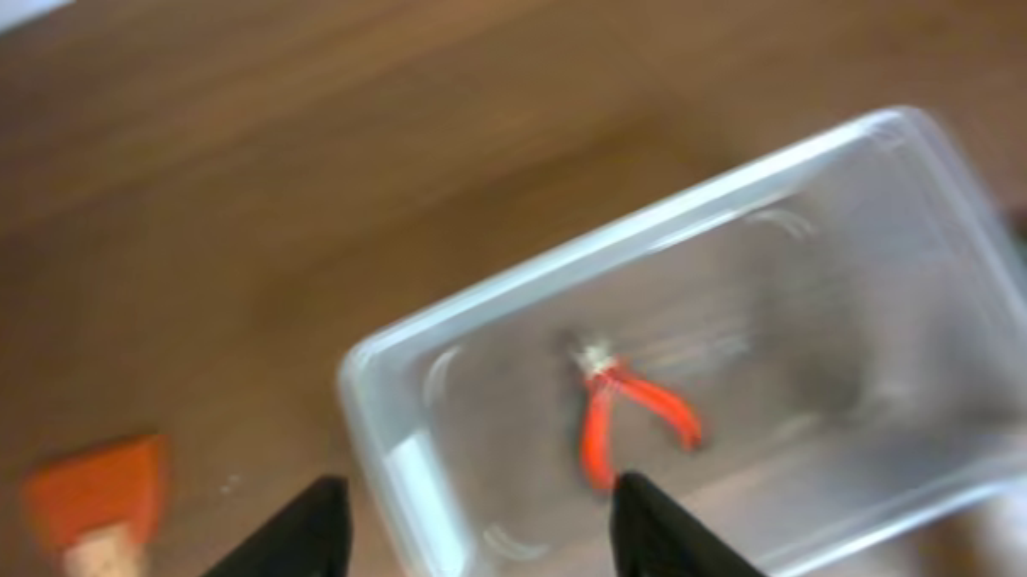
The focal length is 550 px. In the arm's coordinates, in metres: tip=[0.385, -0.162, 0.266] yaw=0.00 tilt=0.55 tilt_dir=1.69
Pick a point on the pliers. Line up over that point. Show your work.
Pliers: at (610, 379)
Spot straight below the gripper: (514, 394)
Offset right in the image ≈ 0.064 m
Offset up in the image ≈ 0.011 m
Image right, in the arm's axes = (cos(yaw), sin(yaw)) = (cos(0.00), sin(0.00)) = (1.000, 0.000)
Image up, in the arm's axes = (-sin(yaw), cos(yaw)) = (0.000, 1.000)
Move = offset right × image right + offset up × image up = 0.064 × (1.000, 0.000) + 0.011 × (0.000, 1.000) = (0.064, 0.011) m
Target = tip + move = (0.385, -0.162) + (0.064, 0.011) = (0.449, -0.151) m
Length of the move = √(0.064² + 0.011²) = 0.065 m
Lined up before the move (within 0.02 m)? 0.065 ≥ 0.02, so no
